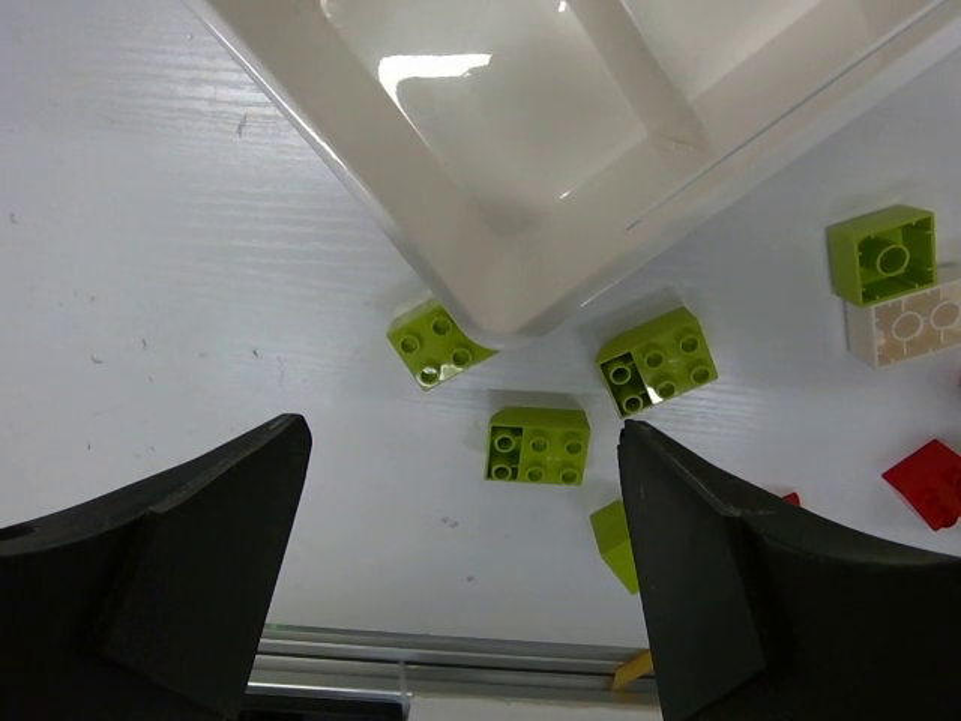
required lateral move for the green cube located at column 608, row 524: Right
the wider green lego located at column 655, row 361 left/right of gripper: Right
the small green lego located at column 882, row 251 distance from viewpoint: 237 millimeters
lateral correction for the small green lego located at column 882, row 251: Right
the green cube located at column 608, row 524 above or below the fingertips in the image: Below
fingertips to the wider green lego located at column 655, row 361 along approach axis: 84 millimeters
